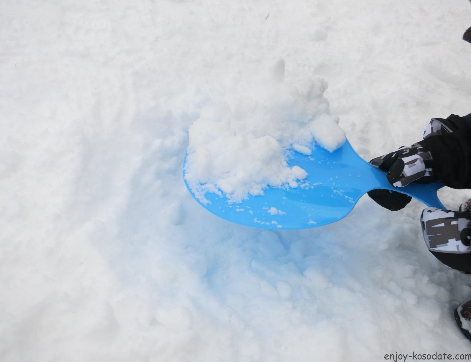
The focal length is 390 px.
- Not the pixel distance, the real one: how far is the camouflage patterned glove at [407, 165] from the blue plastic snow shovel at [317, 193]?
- 17.4 cm
